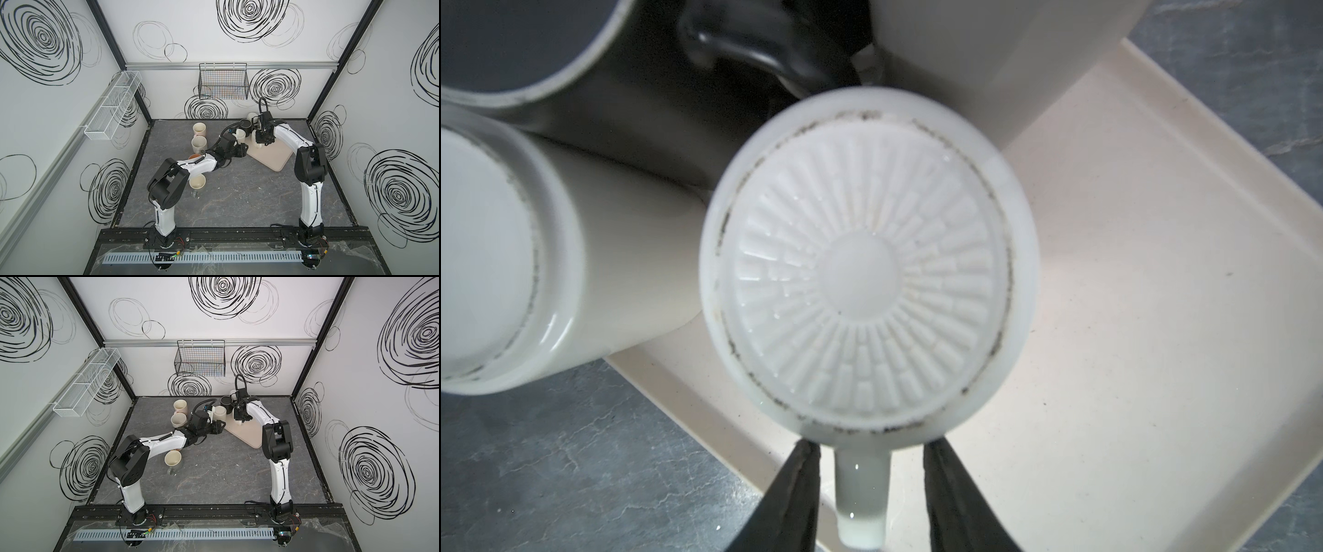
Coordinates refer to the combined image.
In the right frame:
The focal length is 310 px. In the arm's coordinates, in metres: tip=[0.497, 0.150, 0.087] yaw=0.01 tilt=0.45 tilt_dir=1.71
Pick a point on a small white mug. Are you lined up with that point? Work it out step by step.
Small white mug: pixel (866, 268)
Spot straight below the gripper: (868, 450)
Offset right in the picture ≈ 0.001 m
Offset up in the picture ≈ 0.053 m
Picture right, in the arm's axes = (cos(yaw), sin(yaw)) = (cos(0.01), sin(0.01)) = (1.000, 0.010)
Picture up, in the arm's axes = (-sin(yaw), cos(yaw)) = (-0.010, 1.000)
Move = offset right × picture right + offset up × picture up = 0.001 × (1.000, 0.010) + 0.053 × (-0.010, 1.000) = (0.000, 0.053) m
Target = tip + move = (0.497, 0.150) + (0.000, 0.053) = (0.497, 0.203) m
Length of the move = √(0.000² + 0.053²) = 0.053 m
Lined up (within 0.02 m)? 0.053 ≥ 0.02, so no
